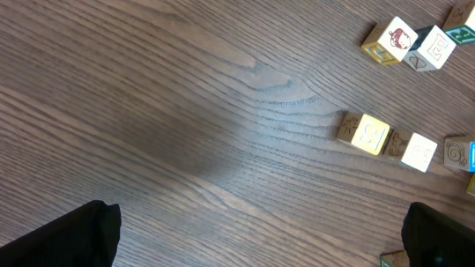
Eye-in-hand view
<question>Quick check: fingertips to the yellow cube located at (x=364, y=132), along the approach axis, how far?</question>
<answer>~0.158 meters</answer>
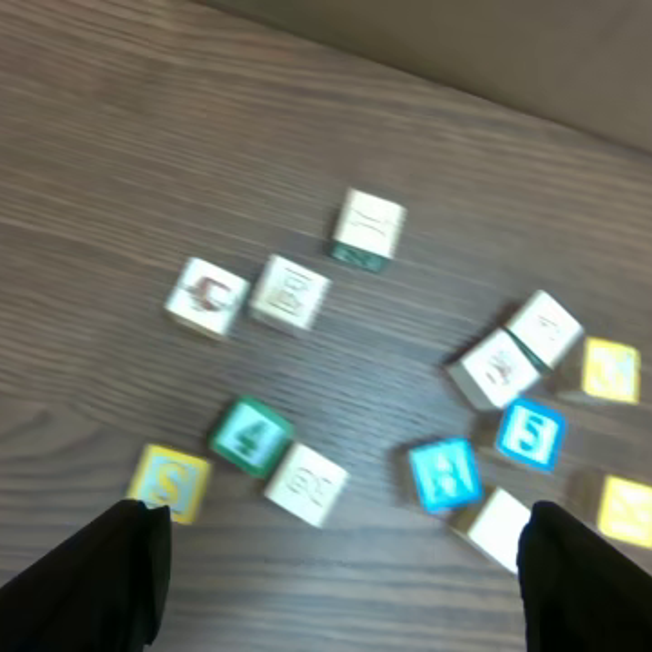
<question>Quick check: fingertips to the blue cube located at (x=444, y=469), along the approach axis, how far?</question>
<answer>~0.161 meters</answer>
